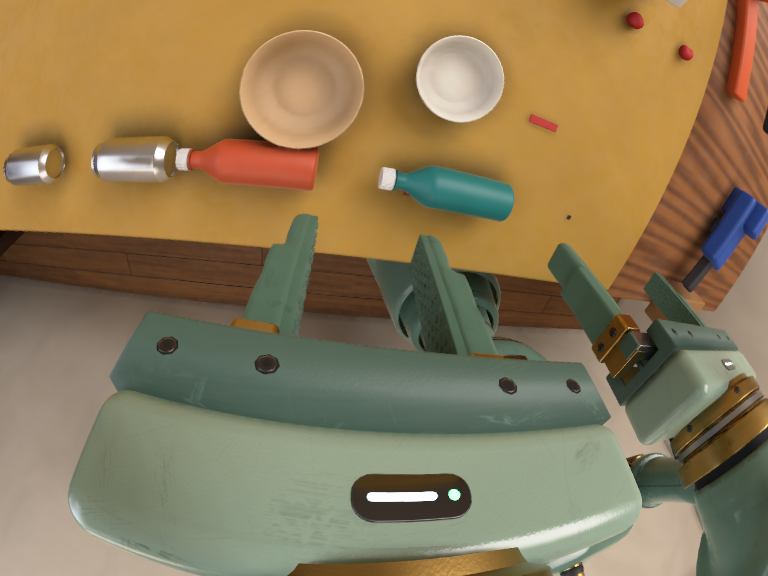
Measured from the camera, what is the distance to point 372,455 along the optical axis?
0.048 metres

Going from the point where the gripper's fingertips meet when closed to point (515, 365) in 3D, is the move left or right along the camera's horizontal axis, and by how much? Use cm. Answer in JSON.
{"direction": "right", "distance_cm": 4.0}

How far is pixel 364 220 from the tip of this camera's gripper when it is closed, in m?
0.322

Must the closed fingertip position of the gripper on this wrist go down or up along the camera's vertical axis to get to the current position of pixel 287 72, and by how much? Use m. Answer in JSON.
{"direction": "up", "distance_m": 0.228}

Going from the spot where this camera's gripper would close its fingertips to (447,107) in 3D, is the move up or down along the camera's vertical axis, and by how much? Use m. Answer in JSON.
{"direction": "up", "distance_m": 0.201}

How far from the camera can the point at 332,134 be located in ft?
1.123

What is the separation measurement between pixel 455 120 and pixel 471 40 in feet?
0.335

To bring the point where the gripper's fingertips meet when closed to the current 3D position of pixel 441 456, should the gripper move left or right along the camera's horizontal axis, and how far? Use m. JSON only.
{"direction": "right", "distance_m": 0.018}

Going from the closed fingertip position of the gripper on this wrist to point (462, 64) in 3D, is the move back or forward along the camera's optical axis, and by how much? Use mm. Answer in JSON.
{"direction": "forward", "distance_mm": 177}

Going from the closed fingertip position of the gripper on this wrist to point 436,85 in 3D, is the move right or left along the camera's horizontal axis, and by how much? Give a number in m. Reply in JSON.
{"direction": "right", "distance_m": 0.072}

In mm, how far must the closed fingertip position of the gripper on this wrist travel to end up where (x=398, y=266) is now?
740

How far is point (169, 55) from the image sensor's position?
0.273 m

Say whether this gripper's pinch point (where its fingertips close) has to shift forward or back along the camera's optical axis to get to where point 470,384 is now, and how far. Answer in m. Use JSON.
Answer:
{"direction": "back", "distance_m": 0.086}

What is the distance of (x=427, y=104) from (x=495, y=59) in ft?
0.336

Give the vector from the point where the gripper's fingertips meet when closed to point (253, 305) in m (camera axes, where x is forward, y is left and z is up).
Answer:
(-0.064, 0.028, -0.025)

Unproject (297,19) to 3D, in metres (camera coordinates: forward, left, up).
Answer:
(0.279, 0.098, 0.304)

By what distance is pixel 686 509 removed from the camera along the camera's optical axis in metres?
0.918

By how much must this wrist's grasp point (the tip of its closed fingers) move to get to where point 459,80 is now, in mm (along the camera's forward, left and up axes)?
(190, -100, 232)

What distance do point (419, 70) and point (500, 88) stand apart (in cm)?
10.2

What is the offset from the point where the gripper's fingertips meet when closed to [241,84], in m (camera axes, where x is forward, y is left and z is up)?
(0.133, 0.144, 0.197)
